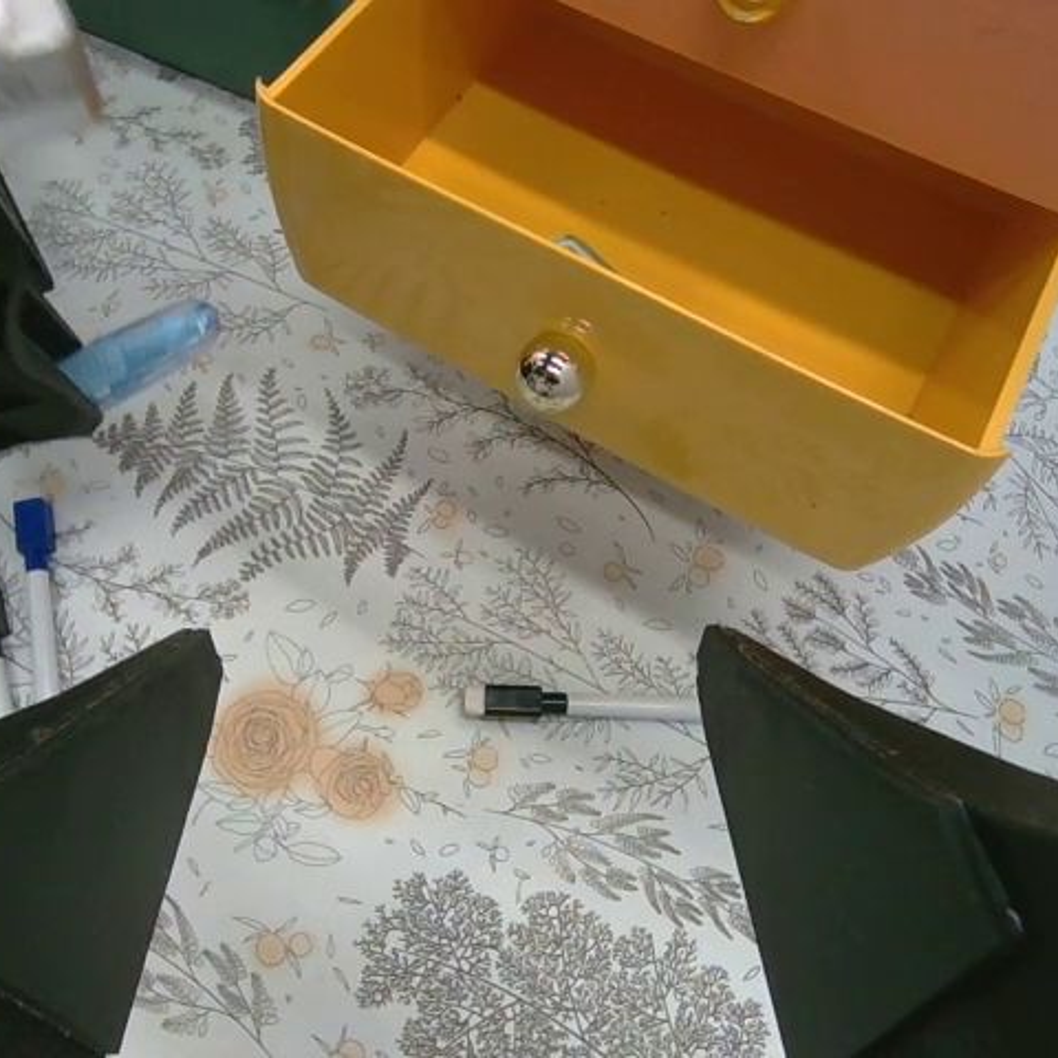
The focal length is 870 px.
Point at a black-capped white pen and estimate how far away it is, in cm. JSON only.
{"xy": [585, 706], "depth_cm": 34.8}
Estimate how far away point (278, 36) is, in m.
0.412
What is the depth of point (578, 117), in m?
0.340
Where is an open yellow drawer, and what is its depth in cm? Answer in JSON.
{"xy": [640, 422], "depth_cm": 26.6}
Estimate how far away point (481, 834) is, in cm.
33.7
